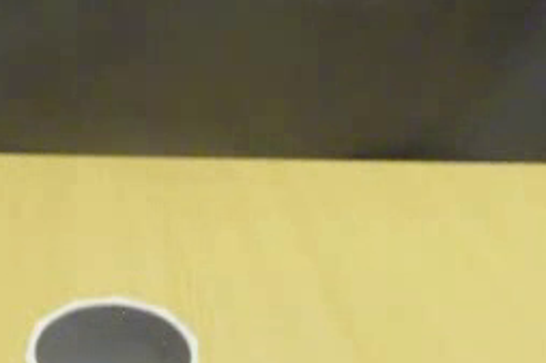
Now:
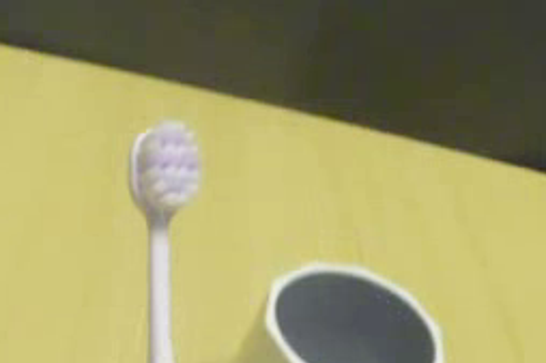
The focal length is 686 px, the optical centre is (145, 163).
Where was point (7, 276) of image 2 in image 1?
out of view
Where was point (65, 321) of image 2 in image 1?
out of view
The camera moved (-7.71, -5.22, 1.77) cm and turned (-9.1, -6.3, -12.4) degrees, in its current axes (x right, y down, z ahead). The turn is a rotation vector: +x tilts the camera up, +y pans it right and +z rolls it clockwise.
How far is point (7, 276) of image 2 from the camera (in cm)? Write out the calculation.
Match in image 1: out of view, so can't triangulate
Depth by eye ≈ 40.3 cm
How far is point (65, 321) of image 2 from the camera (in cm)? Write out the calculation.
Match in image 1: out of view, so can't triangulate
Depth by eye ≈ 38.0 cm
